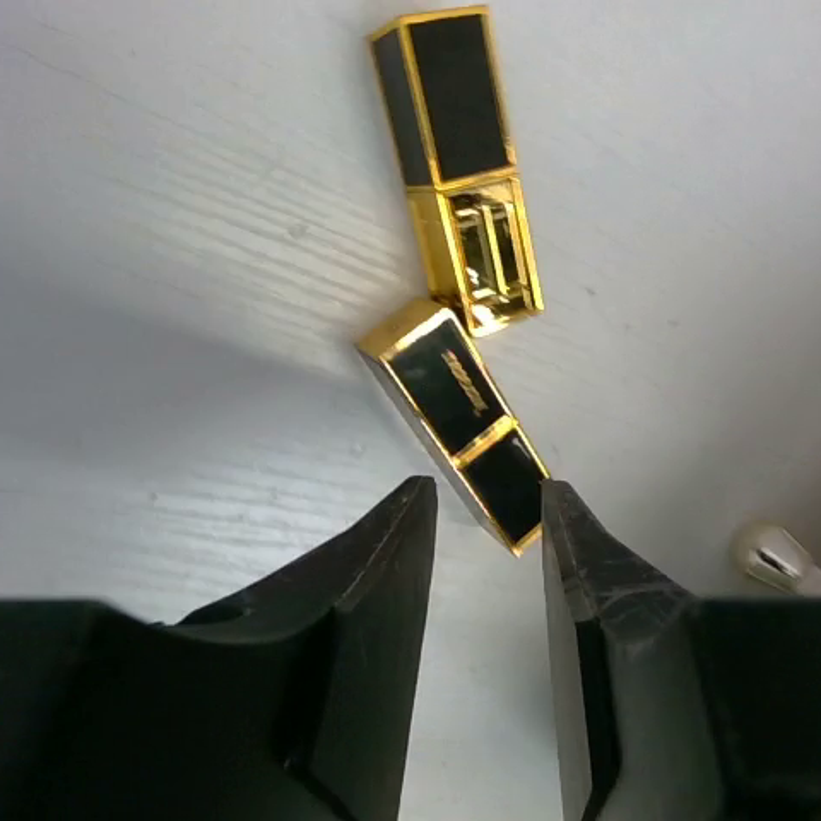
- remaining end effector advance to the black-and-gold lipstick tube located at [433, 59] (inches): 3
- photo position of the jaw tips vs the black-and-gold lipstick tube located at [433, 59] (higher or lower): lower
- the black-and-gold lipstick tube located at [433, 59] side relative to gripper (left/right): left
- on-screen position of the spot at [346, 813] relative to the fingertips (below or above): below
